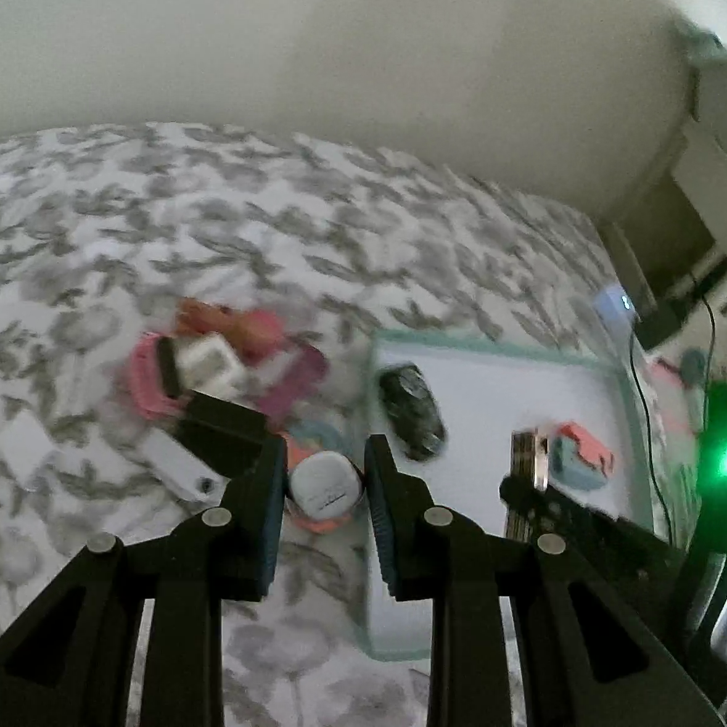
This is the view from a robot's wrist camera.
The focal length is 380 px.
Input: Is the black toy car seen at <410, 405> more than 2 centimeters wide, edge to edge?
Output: Yes
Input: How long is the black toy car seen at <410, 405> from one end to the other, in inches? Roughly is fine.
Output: Roughly 3 inches
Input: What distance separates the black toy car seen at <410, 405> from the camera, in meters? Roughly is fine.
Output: Roughly 0.25 meters
